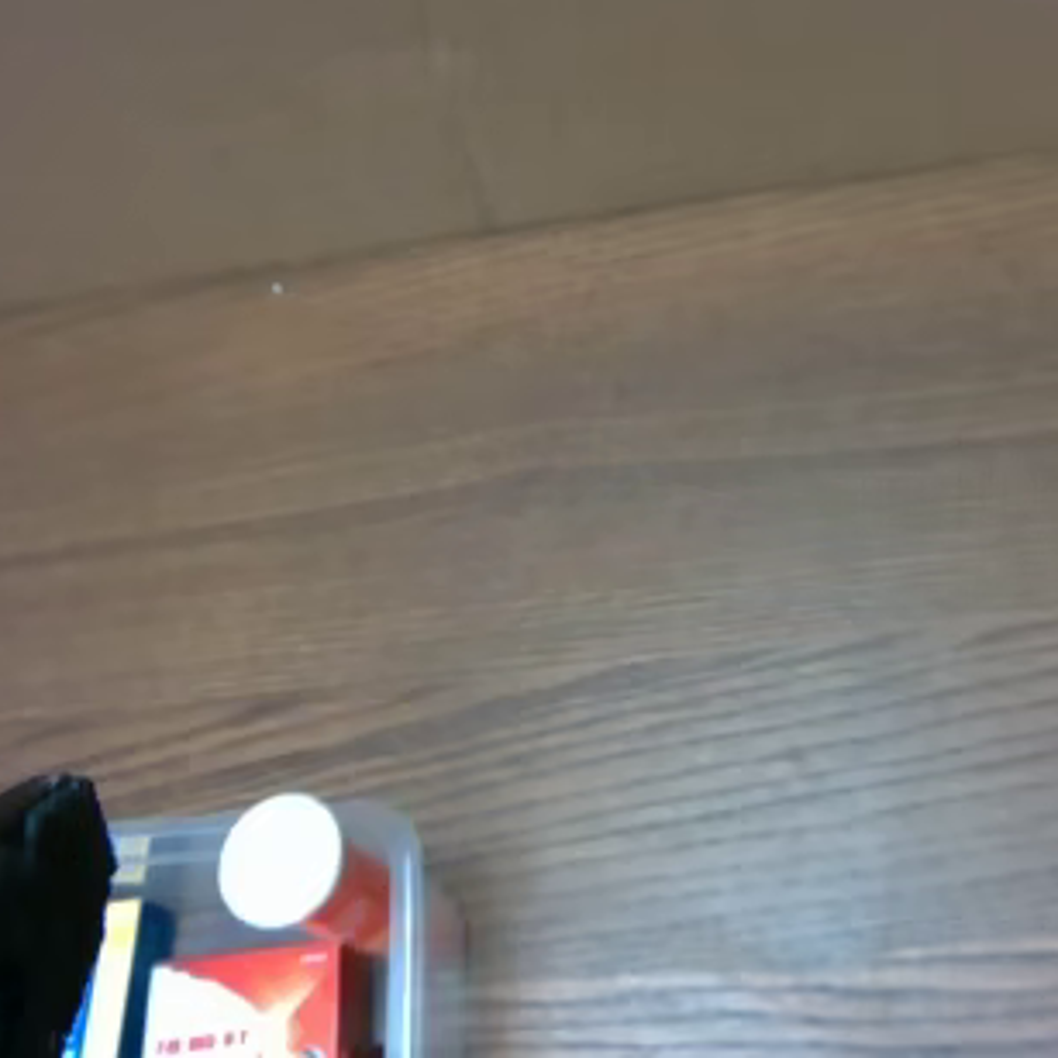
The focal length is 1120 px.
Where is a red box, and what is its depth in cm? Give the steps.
Pixel: (253, 1004)
Edges: (149, 999), (367, 999)
Size in the image = 367 − 149 = 218 px
Real size ≈ 7.9 cm
Distance from the camera = focal length × real size / size in the image = 1120 × 7.9 / 218 = 40.6 cm
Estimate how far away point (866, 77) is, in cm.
53.4
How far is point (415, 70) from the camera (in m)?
0.516
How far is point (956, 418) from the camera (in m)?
0.506
